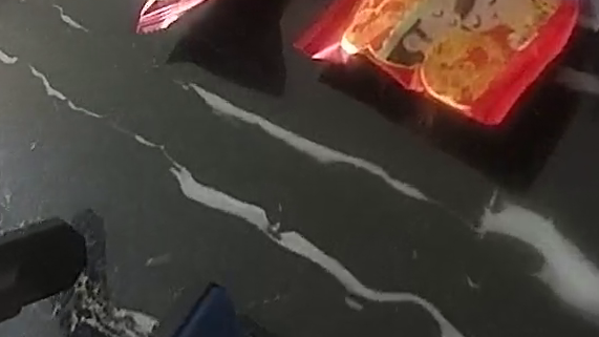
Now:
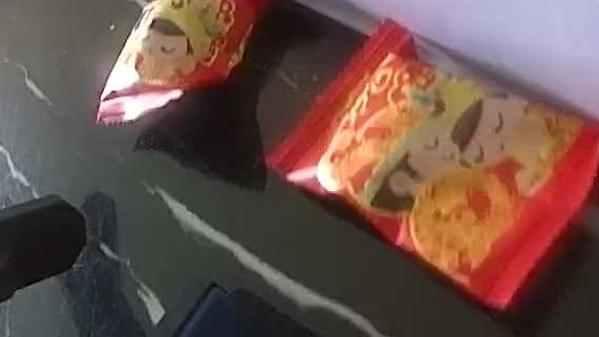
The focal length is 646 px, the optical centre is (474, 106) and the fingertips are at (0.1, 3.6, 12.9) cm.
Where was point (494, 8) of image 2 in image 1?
out of view
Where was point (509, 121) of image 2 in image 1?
out of view
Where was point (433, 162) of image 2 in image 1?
[439, 27]
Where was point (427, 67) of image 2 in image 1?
out of view
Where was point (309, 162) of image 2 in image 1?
[334, 38]
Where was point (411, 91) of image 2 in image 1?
out of view
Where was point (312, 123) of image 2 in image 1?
[335, 12]
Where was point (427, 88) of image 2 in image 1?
out of view
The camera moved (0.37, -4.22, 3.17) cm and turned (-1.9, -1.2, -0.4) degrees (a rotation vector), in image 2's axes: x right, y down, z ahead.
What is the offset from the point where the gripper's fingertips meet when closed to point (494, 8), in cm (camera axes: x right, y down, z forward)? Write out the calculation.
In image 1: out of view, so can't triangulate
Depth by eye ≈ 14.2 cm
Right of the camera = (x − centre x) × depth ÷ focal length = (494 − 474) × 14.2 ÷ 646 = 0.4 cm
Down from the camera = (y − centre y) × depth ÷ focal length = (8 − 106) × 14.2 ÷ 646 = -2.2 cm
From the fingertips = (right, down, depth) − fingertips = (0.4, -2.2, 14.2) − (0.1, 3.6, 12.9) = (0.3, -5.8, 1.3) cm
If I closed now, would that point be between the fingertips? no
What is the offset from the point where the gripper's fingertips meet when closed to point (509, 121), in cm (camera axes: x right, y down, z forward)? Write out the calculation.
In image 1: out of view, so can't triangulate
Depth by eye ≈ 15.7 cm
Right of the camera = (x − centre x) × depth ÷ focal length = (509 − 474) × 15.7 ÷ 646 = 0.9 cm
Down from the camera = (y − centre y) × depth ÷ focal length = (121 − 106) × 15.7 ÷ 646 = 0.4 cm
From the fingertips = (right, down, depth) − fingertips = (0.9, 0.4, 15.7) − (0.1, 3.6, 12.9) = (0.8, -3.2, 2.8) cm
If I closed now, would that point be between the fingertips? no
